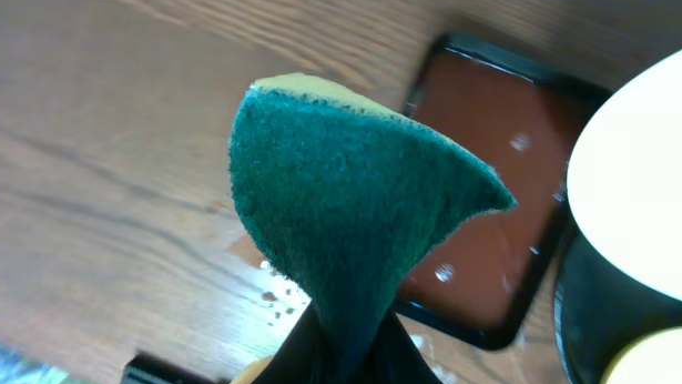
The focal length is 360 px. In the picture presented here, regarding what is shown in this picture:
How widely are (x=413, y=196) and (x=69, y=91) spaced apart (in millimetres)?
506

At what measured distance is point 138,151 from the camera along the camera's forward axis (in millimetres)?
422

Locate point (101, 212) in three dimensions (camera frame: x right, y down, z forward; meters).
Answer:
(-0.287, 0.024, 0.434)

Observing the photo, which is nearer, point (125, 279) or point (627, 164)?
point (627, 164)

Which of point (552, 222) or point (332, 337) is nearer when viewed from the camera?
point (332, 337)

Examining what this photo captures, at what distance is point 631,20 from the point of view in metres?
0.346

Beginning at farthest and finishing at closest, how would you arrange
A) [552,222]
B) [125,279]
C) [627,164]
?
1. [125,279]
2. [552,222]
3. [627,164]

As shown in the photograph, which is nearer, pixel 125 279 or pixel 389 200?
pixel 389 200

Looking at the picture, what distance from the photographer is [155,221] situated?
0.426 meters

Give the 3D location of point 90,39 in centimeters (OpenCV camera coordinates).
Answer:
(-29.2, -17.8, 42.0)

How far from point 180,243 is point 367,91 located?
27.7 centimetres

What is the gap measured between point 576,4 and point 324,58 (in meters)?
0.261

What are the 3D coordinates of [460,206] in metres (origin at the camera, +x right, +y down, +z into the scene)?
(0.024, 0.003, 0.072)

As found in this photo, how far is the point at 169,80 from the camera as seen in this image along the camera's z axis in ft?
1.350

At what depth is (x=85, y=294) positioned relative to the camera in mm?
446

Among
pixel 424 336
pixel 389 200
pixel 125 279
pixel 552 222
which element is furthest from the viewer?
pixel 125 279

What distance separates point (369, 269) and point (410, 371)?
19 mm

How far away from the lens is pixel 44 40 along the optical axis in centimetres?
42.7

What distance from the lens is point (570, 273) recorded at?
36.3cm

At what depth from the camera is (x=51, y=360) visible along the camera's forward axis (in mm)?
460

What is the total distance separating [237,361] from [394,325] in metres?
0.408

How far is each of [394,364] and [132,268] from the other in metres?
0.456

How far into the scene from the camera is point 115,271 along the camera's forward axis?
438 mm
